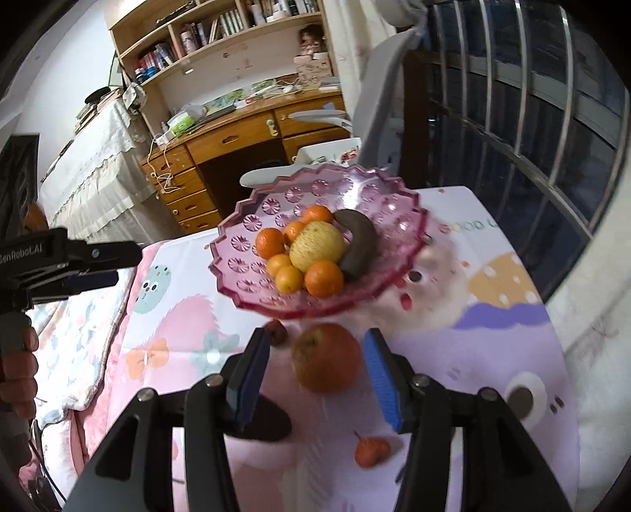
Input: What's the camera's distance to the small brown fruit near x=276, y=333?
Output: 25.3 cm or so.
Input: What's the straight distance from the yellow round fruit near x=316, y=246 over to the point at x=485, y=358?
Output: The distance is about 22.5 cm.
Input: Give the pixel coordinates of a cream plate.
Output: I can't answer that: there isn't a cream plate in the photo.
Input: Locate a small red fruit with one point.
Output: x=371, y=449
